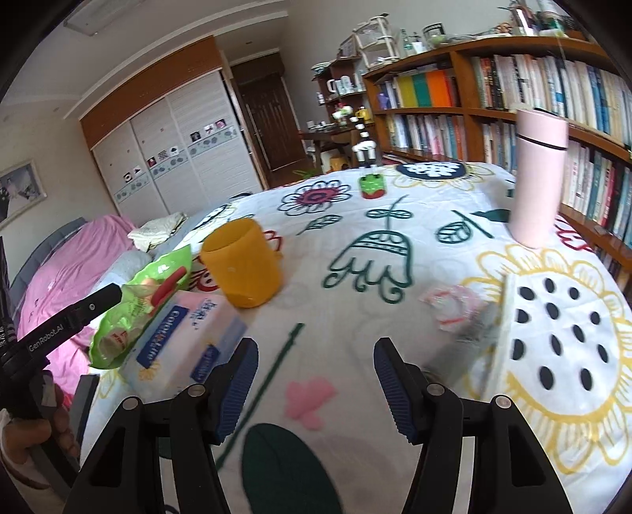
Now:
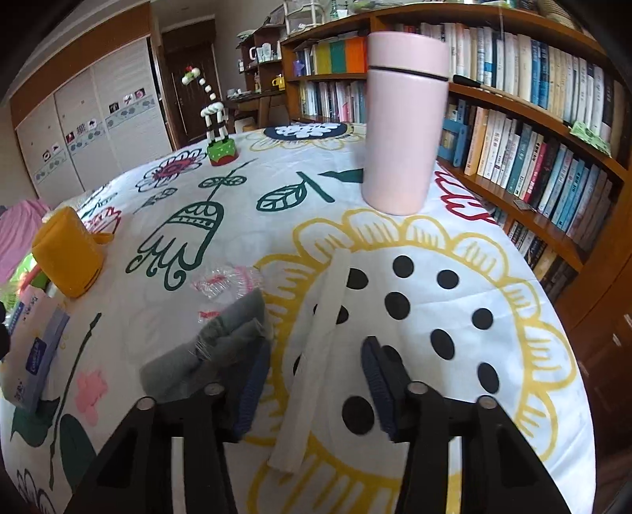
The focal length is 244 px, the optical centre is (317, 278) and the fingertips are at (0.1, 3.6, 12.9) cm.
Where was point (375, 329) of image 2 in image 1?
[546, 326]
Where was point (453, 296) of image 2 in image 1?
[578, 304]
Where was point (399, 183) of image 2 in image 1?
[538, 225]
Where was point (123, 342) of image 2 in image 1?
[349, 348]
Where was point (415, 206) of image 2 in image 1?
[545, 241]
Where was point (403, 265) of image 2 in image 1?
[549, 284]
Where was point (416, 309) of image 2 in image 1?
[562, 312]
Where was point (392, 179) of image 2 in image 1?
[534, 222]
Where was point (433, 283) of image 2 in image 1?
[567, 296]
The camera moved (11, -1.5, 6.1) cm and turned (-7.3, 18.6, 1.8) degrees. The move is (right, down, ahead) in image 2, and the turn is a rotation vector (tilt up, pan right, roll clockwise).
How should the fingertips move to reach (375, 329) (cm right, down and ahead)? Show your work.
Match in image 1: (546, 326)
Lens distortion: too large to triangulate
Depth by eye ≈ 13.6 cm
Right of the camera = (x − centre x) × depth / focal length = (375 − 317) × 13.6 / 244 = 3.2 cm
Down from the camera = (y − centre y) × depth / focal length = (329 − 278) × 13.6 / 244 = 2.8 cm
Offset = (right, down, depth) − fingertips = (3.2, 2.8, 13.6) − (0.1, 3.6, 12.9) = (3.1, -0.8, 0.7) cm
If I closed now, would that point be between the fingertips? maybe
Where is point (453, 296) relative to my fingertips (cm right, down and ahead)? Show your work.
Match in image 1: (578, 304)
Lens distortion: too large to triangulate
Depth by eye ≈ 14.5 cm
Right of the camera ≈ 9.1 cm
Down from the camera ≈ 1.2 cm
Offset = (right, down, depth) − fingertips = (9.1, 1.2, 14.5) − (0.1, 3.6, 12.9) = (9.0, -2.4, 1.6) cm
If I closed now, would that point be between the fingertips? no
